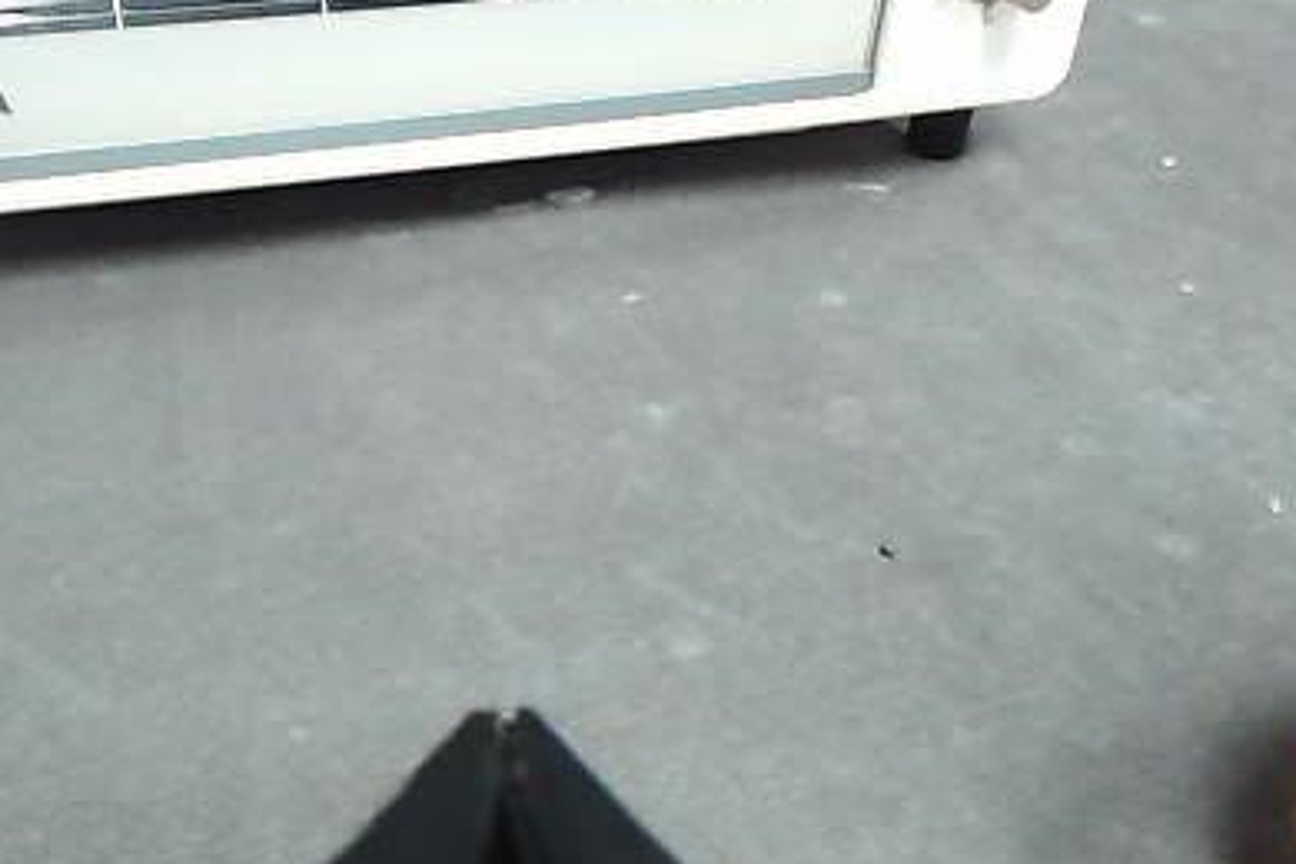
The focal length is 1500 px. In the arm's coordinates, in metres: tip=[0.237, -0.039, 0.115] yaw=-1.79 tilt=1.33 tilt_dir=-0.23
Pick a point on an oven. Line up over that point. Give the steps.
Oven: at (347, 124)
Going straight down, the gripper lands: below the image
Error right in the image ≈ -0.038 m
Error up in the image ≈ 0.292 m
Image right, in the arm's axes = (cos(yaw), sin(yaw)) = (cos(-1.79), sin(-1.79)) = (-0.217, -0.976)
Image up, in the arm's axes = (-sin(yaw), cos(yaw)) = (0.976, -0.217)
Move = error right * image right + error up * image up = -0.038 * (-0.217, -0.976) + 0.292 * (0.976, -0.217) = (0.293, -0.026) m
Target = tip + move = (0.237, -0.039) + (0.293, -0.026) = (0.530, -0.065) m
Distance to move = sqrt(0.293^2 + (-0.026)^2) = 0.294 m
Lined up before moving (within 0.02 m)? 0.294 >= 0.02, so no
